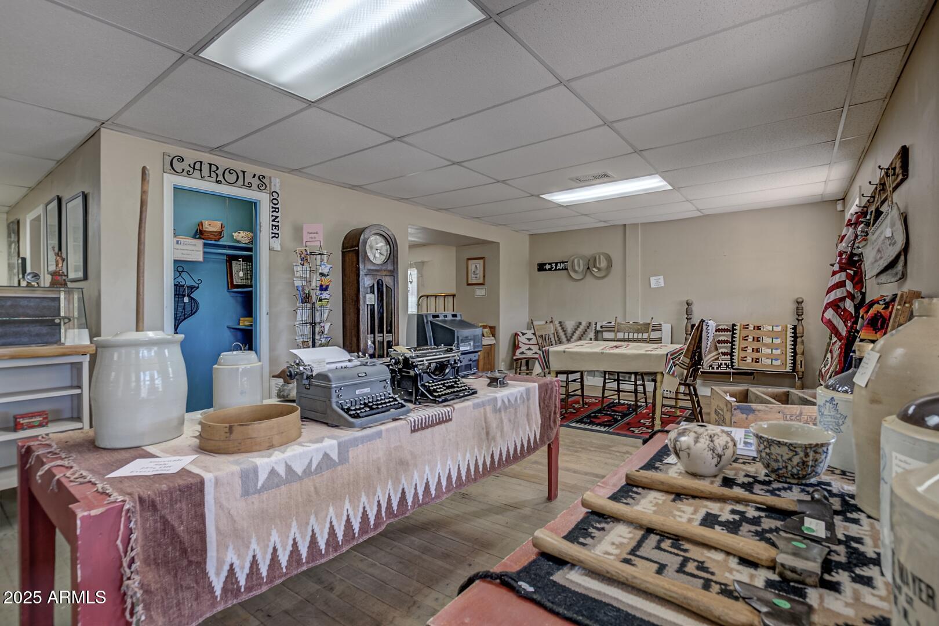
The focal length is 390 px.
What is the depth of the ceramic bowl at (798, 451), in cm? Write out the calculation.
Opposite edges: (754, 441), (835, 441)
True size ≈ 18.9 cm
Size in the image = 835 - 754 = 81 px
Distance = focal length × true size / size in the image = 390 × 18.9 / 81 = 91.0 cm
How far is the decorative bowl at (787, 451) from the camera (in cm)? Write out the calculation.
Opposite edges: (754, 442), (835, 442)
True size ≈ 18.8 cm
Size in the image = 835 - 754 = 81 px
Distance = focal length × true size / size in the image = 390 × 18.8 / 81 = 90.5 cm
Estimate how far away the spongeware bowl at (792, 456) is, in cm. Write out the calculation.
Opposite edges: (754, 440), (835, 440)
True size ≈ 19.0 cm
Size in the image = 835 - 754 = 81 px
Distance = focal length × true size / size in the image = 390 × 19.0 / 81 = 91.5 cm
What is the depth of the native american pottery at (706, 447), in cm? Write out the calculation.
Opposite edges: (668, 447), (736, 447)
True size ≈ 19.6 cm
Size in the image = 736 - 668 = 68 px
Distance = focal length × true size / size in the image = 390 × 19.6 / 68 = 112.4 cm
